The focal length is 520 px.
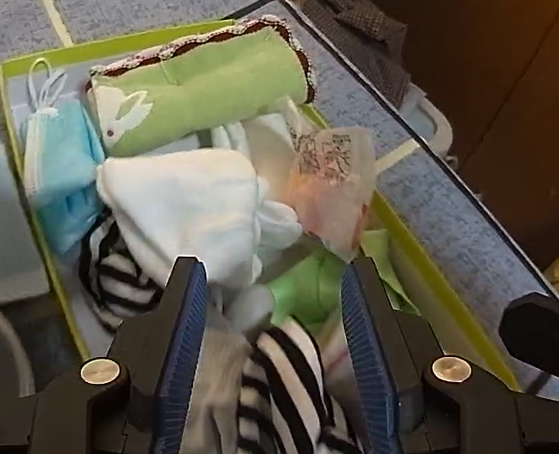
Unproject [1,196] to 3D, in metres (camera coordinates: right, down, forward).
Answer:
(-0.107, -0.009, 0.178)

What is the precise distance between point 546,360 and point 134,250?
14.5cm

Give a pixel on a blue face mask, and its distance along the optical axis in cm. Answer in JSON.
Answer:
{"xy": [60, 159], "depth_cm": 19.9}

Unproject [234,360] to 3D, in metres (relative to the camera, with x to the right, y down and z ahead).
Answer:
(-0.015, 0.047, 0.175)

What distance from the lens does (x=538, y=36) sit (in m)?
0.828

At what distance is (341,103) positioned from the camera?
0.323 meters

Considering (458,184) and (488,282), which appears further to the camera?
(458,184)

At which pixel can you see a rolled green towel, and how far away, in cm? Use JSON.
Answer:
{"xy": [206, 92], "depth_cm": 24.9}

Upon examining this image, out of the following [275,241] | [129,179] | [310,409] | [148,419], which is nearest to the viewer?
[148,419]

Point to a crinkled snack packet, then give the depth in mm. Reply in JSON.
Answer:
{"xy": [332, 184], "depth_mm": 207}

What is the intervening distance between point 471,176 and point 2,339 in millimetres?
1105

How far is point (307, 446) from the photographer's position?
14.8cm

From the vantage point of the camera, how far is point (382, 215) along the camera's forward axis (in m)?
0.252

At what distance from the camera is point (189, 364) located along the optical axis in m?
0.098

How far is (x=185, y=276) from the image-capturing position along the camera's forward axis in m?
0.111

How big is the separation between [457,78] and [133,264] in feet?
3.197

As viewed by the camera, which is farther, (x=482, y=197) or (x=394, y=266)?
(x=482, y=197)

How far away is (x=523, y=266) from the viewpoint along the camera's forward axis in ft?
0.926

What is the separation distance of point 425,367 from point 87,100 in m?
0.226

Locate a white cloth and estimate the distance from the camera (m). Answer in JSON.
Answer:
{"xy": [190, 209], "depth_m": 0.179}

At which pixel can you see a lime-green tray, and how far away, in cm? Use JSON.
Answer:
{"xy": [449, 301], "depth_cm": 23.1}

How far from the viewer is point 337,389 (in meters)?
0.183
